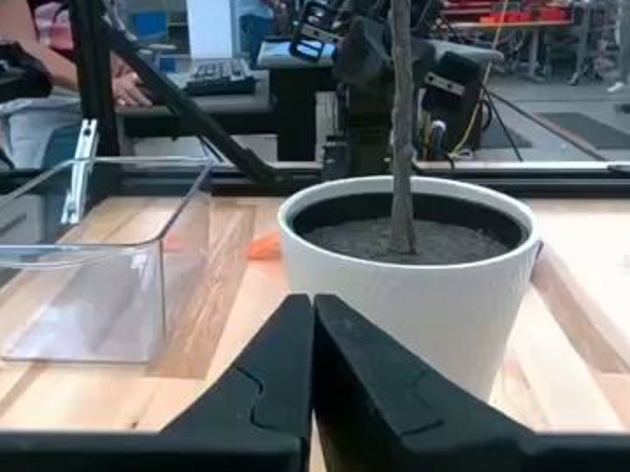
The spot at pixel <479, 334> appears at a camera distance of eleven inches.
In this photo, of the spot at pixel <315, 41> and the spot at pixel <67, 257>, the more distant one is the spot at pixel <315, 41>.
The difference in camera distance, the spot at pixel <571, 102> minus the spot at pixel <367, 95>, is one hundred forty-eight inches.
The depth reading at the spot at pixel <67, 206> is twenty-seven inches.
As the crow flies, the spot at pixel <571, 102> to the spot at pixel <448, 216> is one hundred eighty-one inches.
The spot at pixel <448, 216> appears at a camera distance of fourteen inches.
